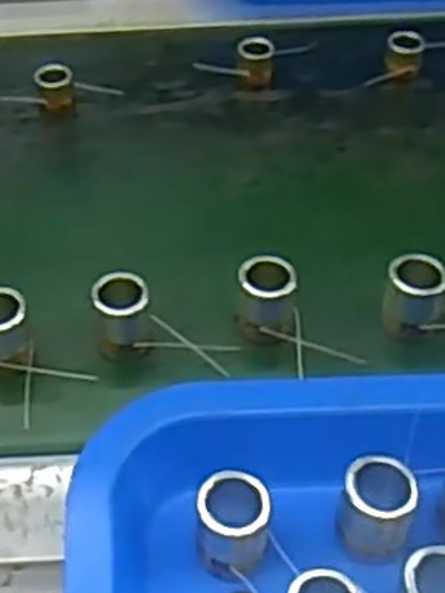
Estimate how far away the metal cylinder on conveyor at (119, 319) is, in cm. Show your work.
Edge pixels: (119, 271), (119, 357)
Actual size ~ 3.6 cm
Apparent size = 357 - 271 = 86 px
Focal length ~ 960 px
Distance = focal length * actual size / apparent size = 960 * 3.6 / 86 = 40.2 cm
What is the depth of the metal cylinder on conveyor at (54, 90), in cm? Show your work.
Edge pixels: (53, 63), (53, 112)
Actual size ~ 2.7 cm
Apparent size = 112 - 63 = 49 px
Distance = focal length * actual size / apparent size = 960 * 2.7 / 49 = 52.9 cm
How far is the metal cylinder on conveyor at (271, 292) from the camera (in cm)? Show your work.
Edge pixels: (267, 254), (267, 342)
Actual size ~ 3.7 cm
Apparent size = 342 - 254 = 88 px
Distance = focal length * actual size / apparent size = 960 * 3.7 / 88 = 40.4 cm
